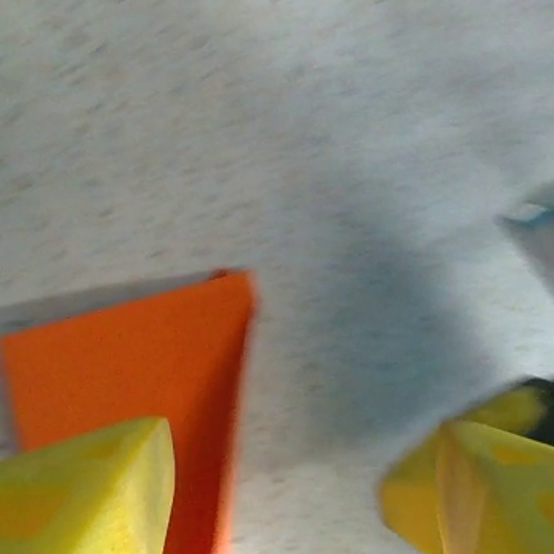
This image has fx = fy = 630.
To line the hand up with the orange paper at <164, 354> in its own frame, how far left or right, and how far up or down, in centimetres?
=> 4.7 cm left and 6.2 cm down
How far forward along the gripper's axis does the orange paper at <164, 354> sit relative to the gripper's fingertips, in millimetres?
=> 100 mm
